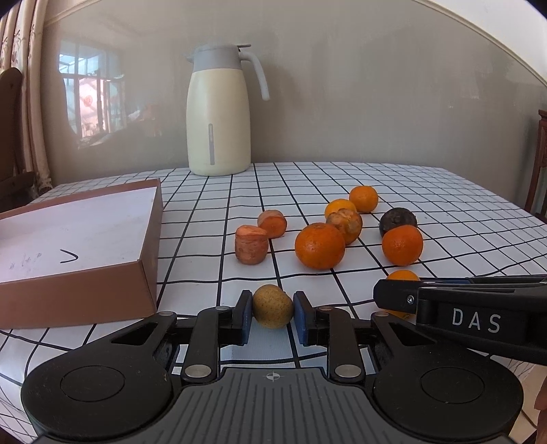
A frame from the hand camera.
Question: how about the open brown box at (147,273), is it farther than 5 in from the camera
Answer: yep

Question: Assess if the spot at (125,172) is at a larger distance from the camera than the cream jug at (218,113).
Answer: yep

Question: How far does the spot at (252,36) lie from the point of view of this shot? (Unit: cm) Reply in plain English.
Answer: Along the camera's viewing axis, the spot at (252,36) is 47.1 cm out.

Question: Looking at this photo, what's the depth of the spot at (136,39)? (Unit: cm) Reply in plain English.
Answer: From the viewpoint of this photo, the spot at (136,39) is 42.8 cm away.

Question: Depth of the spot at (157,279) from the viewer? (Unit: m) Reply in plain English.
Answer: The z-distance from the camera to the spot at (157,279) is 0.199 m.

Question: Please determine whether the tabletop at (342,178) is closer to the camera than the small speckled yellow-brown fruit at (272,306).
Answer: nope

